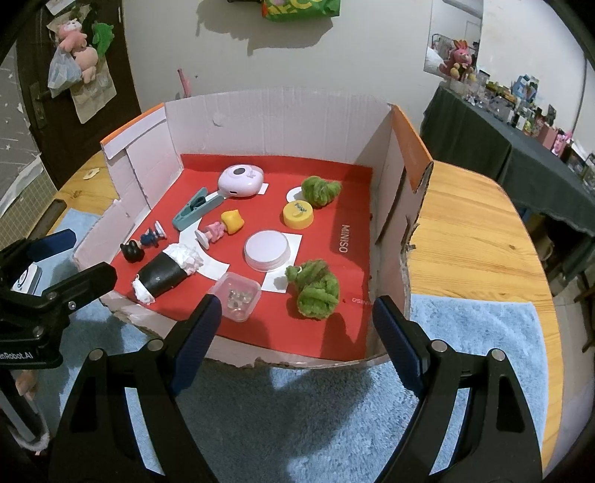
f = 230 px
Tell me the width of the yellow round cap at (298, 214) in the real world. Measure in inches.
1.2in

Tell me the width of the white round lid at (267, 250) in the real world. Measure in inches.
1.6in

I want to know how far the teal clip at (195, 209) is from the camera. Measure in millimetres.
227mm

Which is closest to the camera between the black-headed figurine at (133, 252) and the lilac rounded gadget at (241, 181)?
The black-headed figurine

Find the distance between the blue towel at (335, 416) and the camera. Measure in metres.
0.117m

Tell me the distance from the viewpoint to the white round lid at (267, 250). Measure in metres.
0.192m

